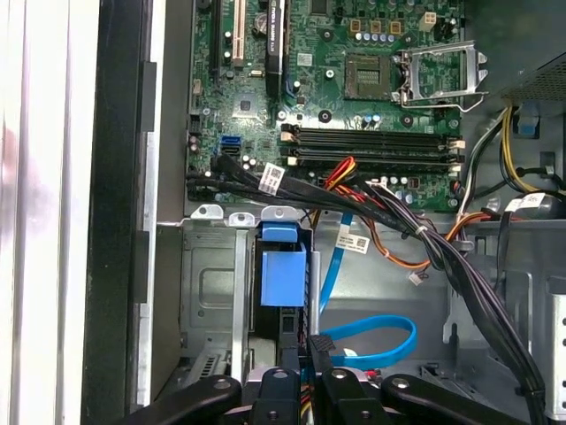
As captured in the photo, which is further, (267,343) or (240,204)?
(240,204)

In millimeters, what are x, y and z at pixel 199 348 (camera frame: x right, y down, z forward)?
(-73, 118, 313)

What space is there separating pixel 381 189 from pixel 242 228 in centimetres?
14.7

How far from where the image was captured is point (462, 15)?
0.32 m

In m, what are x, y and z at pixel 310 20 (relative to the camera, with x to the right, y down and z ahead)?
(0.027, -0.177, 0.315)

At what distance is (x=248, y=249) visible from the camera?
0.17m

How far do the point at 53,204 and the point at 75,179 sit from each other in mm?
30

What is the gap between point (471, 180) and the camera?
0.31 metres

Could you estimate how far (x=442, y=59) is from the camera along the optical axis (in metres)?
0.32

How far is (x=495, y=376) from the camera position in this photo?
0.27m

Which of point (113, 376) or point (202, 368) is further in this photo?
point (202, 368)

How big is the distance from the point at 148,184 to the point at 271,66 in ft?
0.45

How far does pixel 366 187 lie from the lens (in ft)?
0.87

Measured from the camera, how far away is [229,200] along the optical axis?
12.07 inches

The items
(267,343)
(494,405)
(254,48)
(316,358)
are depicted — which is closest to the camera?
(316,358)

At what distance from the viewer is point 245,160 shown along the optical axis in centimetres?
30.5

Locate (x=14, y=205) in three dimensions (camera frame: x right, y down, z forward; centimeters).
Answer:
(-24.3, -1.0, 31.7)

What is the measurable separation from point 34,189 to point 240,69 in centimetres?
21.7

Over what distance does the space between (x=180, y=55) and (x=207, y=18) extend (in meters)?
0.06

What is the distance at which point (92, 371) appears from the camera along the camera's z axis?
0.15m

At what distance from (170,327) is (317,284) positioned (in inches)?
5.68

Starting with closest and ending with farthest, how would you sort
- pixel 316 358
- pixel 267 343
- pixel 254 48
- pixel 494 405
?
1. pixel 316 358
2. pixel 267 343
3. pixel 494 405
4. pixel 254 48
